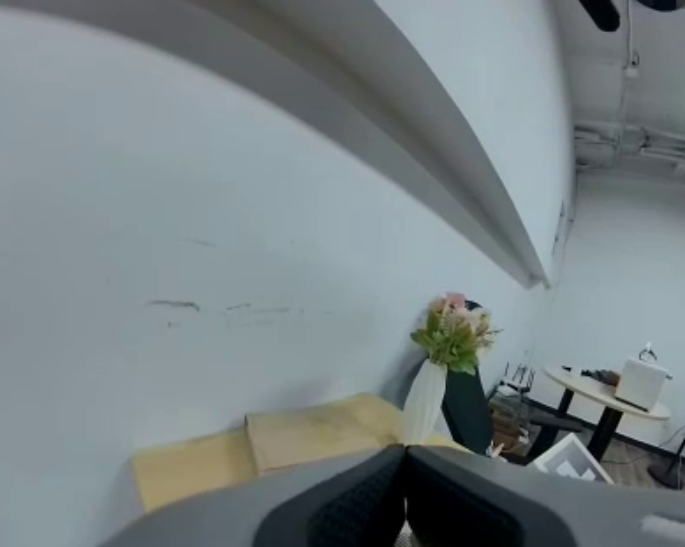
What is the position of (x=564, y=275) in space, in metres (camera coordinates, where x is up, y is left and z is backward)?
(0.069, -2.673, -2.555)

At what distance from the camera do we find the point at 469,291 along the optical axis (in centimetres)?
116.0

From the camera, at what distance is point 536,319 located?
2.644 metres

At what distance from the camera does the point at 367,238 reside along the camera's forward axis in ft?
2.125

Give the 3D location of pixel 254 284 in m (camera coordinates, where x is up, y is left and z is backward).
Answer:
(-0.017, 0.158, -0.484)

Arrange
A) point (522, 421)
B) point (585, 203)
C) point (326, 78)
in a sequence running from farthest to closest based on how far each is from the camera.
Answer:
point (585, 203) → point (522, 421) → point (326, 78)

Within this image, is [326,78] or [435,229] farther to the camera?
[435,229]

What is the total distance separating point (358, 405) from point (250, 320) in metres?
0.383

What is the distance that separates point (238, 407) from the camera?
48.8 cm

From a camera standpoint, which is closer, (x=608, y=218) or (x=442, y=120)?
(x=442, y=120)

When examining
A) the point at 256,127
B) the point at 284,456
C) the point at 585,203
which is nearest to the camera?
the point at 284,456

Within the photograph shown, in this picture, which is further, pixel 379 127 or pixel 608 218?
pixel 608 218

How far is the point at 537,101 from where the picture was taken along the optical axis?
93.7 centimetres

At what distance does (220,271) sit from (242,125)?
0.236 m

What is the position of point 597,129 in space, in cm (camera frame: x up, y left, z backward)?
(163.4, -245.6, -182.3)

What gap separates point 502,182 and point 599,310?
114.21 inches

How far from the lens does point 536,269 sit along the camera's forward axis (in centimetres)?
189.5

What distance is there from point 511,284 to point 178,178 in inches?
77.50

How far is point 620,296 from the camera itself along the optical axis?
2014mm

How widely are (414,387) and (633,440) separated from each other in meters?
3.590

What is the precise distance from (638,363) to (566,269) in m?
2.024

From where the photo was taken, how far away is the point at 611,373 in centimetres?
132.0

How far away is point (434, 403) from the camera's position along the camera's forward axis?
46.8 centimetres
